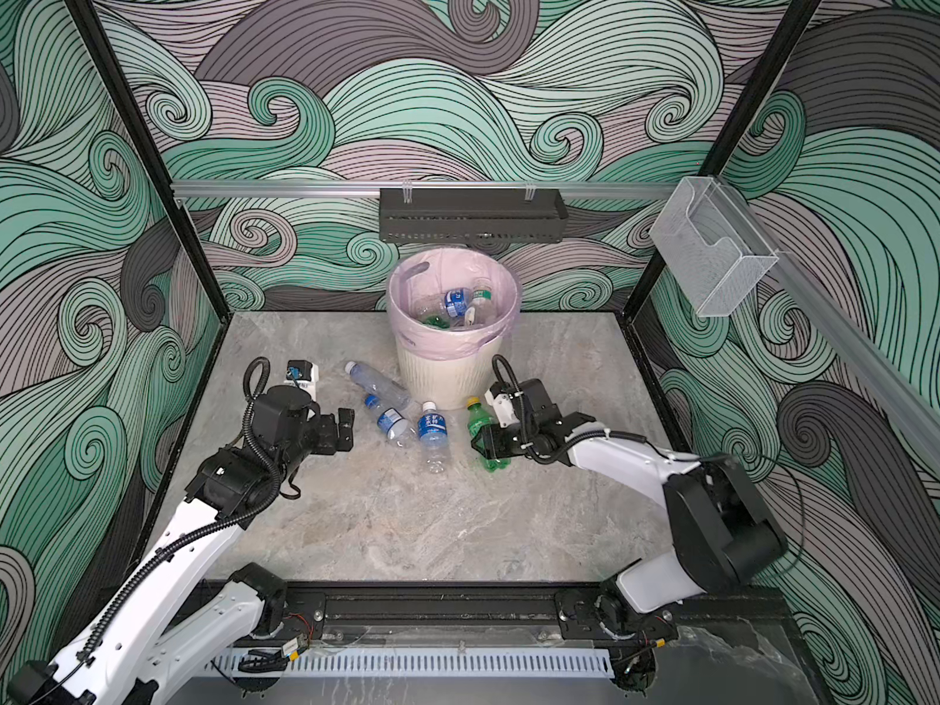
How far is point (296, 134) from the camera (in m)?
0.892
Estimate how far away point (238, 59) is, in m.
0.789
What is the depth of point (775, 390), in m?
0.793
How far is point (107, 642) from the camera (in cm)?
39.2
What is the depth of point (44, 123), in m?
0.662
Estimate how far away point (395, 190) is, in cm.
95.4
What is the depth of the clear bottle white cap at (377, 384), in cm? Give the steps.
Opposite edges: (343, 367), (411, 400)
Real span ≈ 19.2 cm
Span in pixels = √((411 − 343)² + (400 − 367)²) = 76 px
Focal length ≈ 430 px
Depth = focal length × real span ÷ span in pixels = 430 × 19.2 ÷ 76 = 108.6 cm
